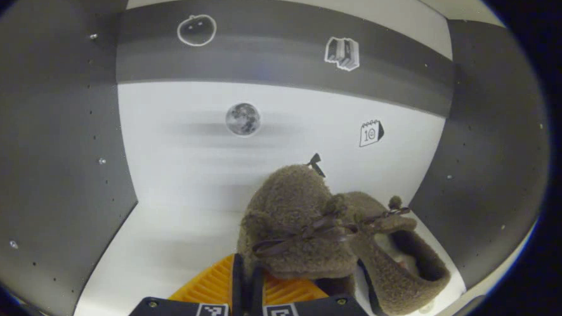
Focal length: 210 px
What's the camera's distance to point column 120, row 237?
(A) 20 centimeters
(B) 33 centimeters

A

Judging by depth only, is point column 405, row 86 nearer to the viewer than point column 257, row 59?
(A) Yes
(B) No

B

What depth would a depth sensor at the camera report for point column 238, row 212?
(A) 45 centimeters
(B) 31 centimeters

B

